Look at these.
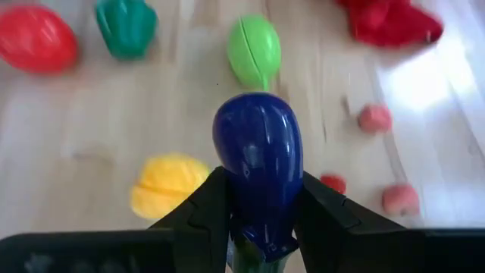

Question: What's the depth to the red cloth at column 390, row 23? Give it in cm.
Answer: 28.0

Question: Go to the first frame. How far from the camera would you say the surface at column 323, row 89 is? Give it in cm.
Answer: 25.6

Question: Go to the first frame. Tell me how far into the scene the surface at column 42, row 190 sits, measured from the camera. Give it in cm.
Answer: 18.7

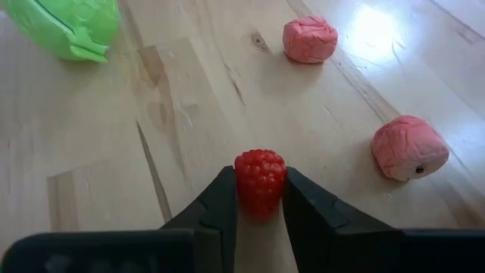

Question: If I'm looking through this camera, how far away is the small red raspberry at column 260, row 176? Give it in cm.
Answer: 9.5

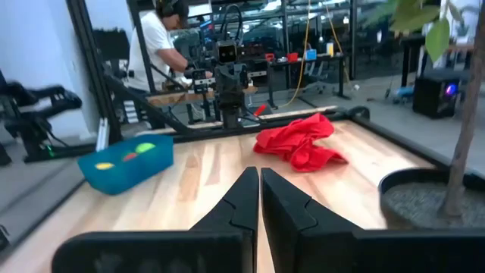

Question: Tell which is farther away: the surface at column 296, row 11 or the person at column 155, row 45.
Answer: surface at column 296, row 11

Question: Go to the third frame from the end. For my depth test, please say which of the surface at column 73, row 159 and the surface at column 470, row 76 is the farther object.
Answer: surface at column 470, row 76

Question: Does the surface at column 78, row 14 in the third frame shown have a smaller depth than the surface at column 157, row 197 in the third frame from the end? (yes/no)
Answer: No.

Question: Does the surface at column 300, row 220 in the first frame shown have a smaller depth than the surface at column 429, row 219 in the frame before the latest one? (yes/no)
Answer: Yes.

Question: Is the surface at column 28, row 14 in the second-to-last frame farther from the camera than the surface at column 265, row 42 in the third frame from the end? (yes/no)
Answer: No.

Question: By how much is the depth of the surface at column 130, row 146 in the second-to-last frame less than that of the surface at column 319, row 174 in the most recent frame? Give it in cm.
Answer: 36.1

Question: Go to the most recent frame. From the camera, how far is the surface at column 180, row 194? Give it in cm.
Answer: 47.5

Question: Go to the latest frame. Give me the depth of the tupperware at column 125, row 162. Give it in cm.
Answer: 50.5

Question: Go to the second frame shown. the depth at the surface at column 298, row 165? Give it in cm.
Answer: 12.0

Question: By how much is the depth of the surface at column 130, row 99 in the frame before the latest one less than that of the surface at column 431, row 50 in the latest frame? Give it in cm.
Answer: 7.2

